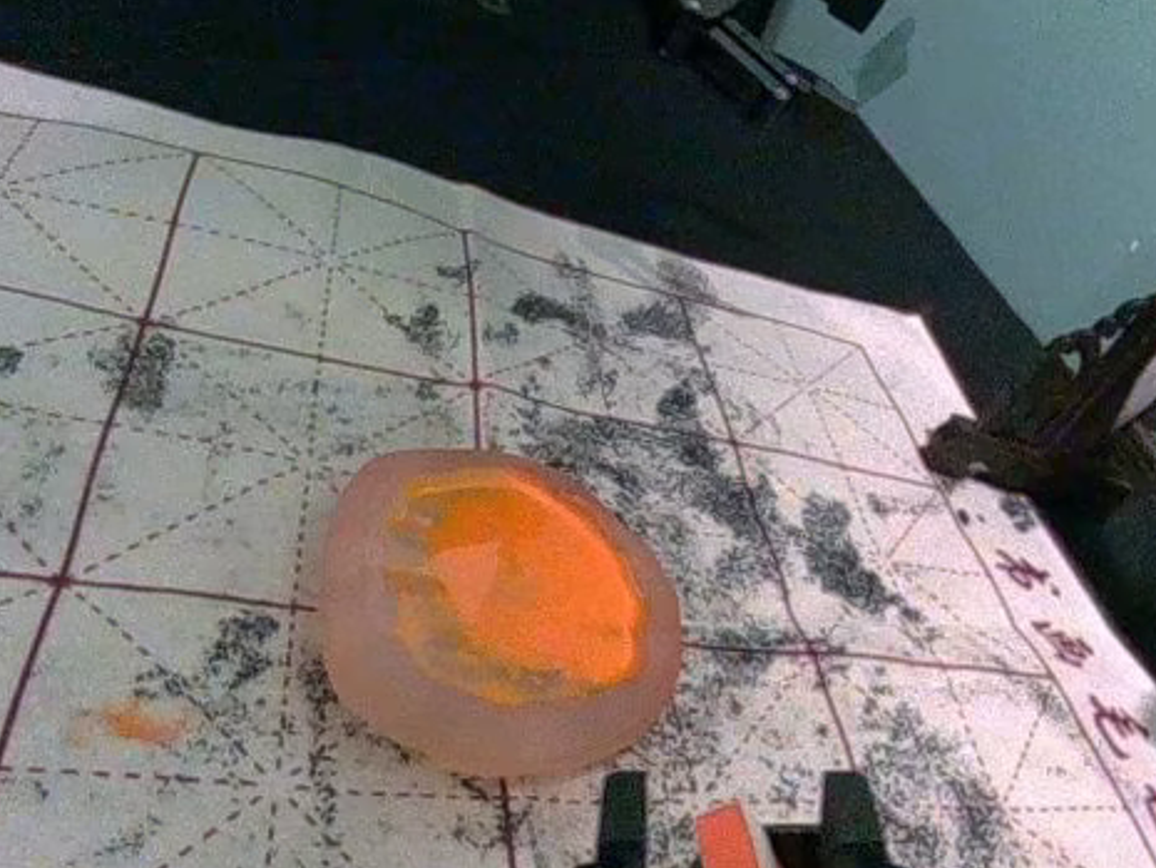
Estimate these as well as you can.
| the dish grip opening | 93 millimeters |
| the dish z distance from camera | 216 millimeters |
